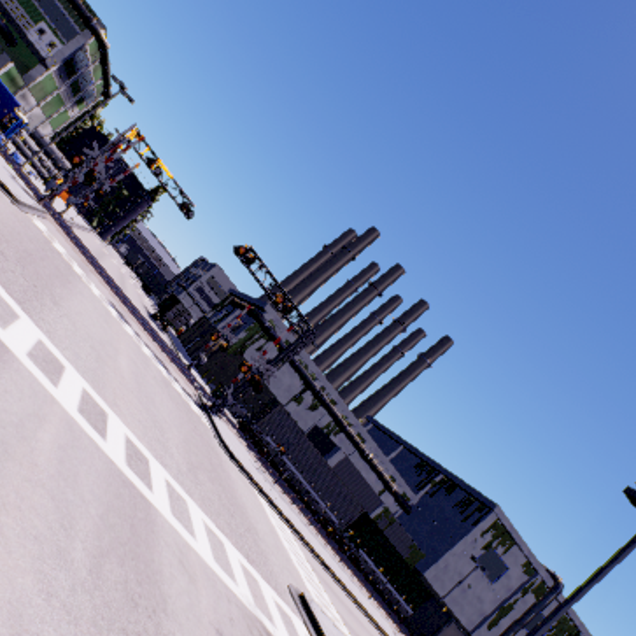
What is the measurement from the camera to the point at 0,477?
566 cm

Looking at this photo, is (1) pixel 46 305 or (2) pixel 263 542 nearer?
(1) pixel 46 305

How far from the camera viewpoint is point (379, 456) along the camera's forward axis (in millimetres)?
68208

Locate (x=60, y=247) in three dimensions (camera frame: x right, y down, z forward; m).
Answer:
(-13.52, -3.64, 27.59)

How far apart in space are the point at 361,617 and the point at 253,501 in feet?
36.4

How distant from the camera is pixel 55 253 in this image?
24.0m

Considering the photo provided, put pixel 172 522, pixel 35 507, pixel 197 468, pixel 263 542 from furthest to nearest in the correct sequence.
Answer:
pixel 263 542, pixel 197 468, pixel 172 522, pixel 35 507

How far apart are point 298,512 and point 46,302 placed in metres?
30.6

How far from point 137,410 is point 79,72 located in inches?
2351

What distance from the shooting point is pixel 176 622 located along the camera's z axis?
7259 millimetres

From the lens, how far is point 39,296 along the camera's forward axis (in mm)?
14151

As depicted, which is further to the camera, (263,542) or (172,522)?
(263,542)

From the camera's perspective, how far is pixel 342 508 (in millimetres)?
48122

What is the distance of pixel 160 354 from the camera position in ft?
116

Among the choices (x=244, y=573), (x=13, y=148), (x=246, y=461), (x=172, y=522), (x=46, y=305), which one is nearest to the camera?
(x=172, y=522)

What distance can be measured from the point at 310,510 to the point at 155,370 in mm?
28335

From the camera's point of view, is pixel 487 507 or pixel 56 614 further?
pixel 487 507

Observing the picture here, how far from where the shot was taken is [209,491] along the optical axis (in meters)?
16.3

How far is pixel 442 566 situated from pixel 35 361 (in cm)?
6033

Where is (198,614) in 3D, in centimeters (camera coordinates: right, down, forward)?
(-184, 448, 828)

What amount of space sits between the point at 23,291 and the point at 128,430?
14.2 ft

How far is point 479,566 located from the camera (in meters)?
58.9

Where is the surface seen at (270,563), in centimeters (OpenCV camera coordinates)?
(-155, 747, 1700)
